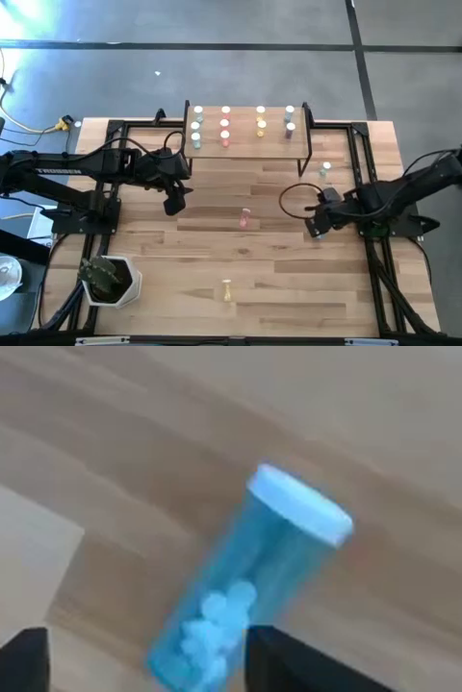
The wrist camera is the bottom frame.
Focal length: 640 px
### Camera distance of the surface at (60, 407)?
0.180 metres

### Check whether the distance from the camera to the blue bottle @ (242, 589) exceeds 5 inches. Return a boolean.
true

